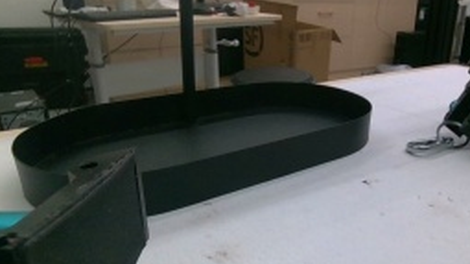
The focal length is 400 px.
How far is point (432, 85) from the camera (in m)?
0.59
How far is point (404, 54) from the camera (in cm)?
335.6
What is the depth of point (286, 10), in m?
2.30
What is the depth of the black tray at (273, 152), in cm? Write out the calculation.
Actual size ≈ 25.9 cm
Edges: (18, 174), (369, 125)
Size in pixels = √((369 - 18)² + (174 - 125)²) = 354 px
Depth = focal length · actual size / size in pixels = 400 · 25.9 / 354 = 29.3 cm
